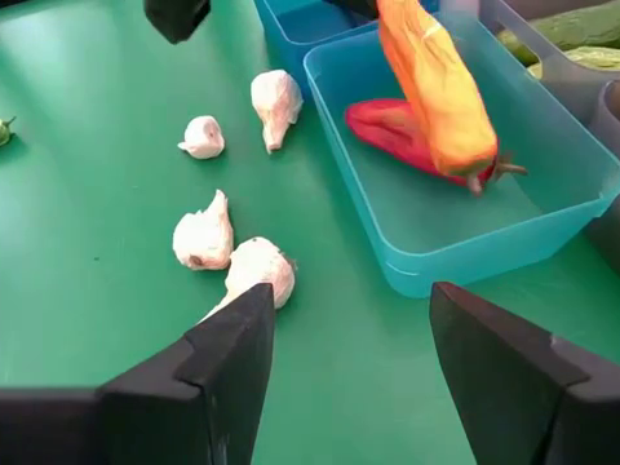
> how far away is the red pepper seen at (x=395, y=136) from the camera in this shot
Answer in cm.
About 29.9 cm.
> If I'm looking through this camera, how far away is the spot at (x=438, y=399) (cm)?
About 22.0 cm.
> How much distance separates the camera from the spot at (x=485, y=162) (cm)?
About 25.0 cm.
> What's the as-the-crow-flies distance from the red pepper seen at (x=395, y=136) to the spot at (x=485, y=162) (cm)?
About 7.0 cm.
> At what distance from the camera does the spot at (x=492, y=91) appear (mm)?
About 292 mm.
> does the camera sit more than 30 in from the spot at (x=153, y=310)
No.
